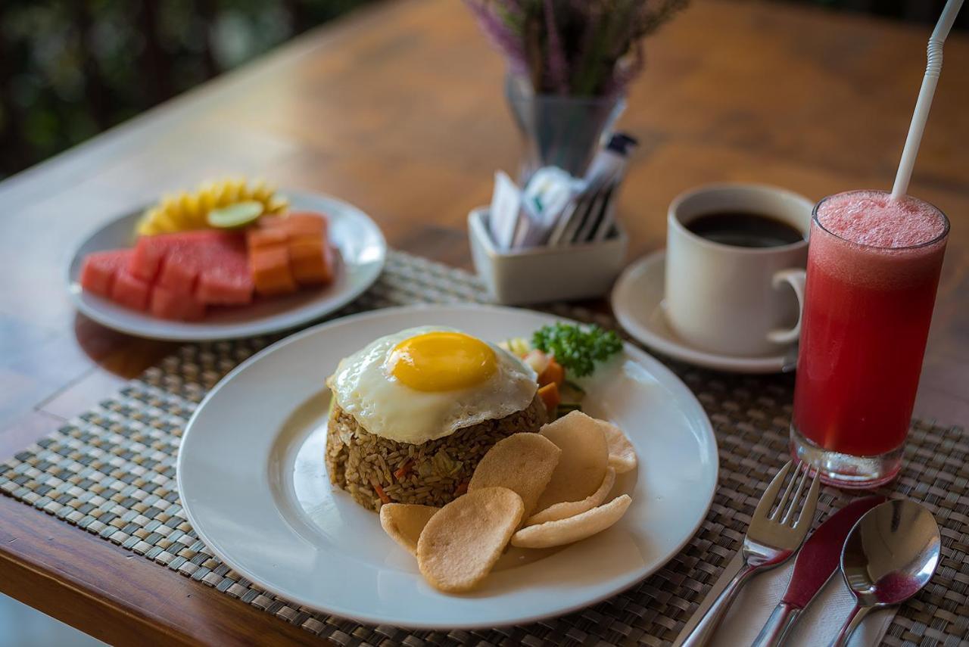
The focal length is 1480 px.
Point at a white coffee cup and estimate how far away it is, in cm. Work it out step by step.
Pixel: (736, 273)
Endpoints: (733, 355), (737, 184)
Span in the image = sqrt((737 - 733)^2 + (355 - 184)^2) = 171 px
Real span: about 9.6 cm
Distance from the camera = focal length * real span / span in the image = 1480 * 9.6 / 171 = 83.1 cm
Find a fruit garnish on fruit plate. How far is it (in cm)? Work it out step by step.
Pixel: (213, 253)
Endpoints: (79, 277), (328, 232)
Span in the image = sqrt((328 - 79)^2 + (277 - 232)^2) = 253 px
Real span: about 15.8 cm
Distance from the camera = focal length * real span / span in the image = 1480 * 15.8 / 253 = 92.4 cm
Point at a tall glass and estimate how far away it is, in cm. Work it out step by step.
Pixel: (864, 339)
Endpoints: (840, 484), (884, 194)
Span in the image = sqrt((884 - 840)^2 + (484 - 194)^2) = 293 px
Real span: about 14.4 cm
Distance from the camera = focal length * real span / span in the image = 1480 * 14.4 / 293 = 72.7 cm
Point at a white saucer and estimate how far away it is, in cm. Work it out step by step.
Pixel: (657, 329)
Endpoints: (616, 281), (779, 372)
Span in the image = sqrt((779 - 616)^2 + (372 - 281)^2) = 187 px
Real span: about 11.2 cm
Distance from the camera = focal length * real span / span in the image = 1480 * 11.2 / 187 = 88.6 cm
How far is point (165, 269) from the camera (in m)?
0.906
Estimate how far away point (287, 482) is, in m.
0.762
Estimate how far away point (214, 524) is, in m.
0.709
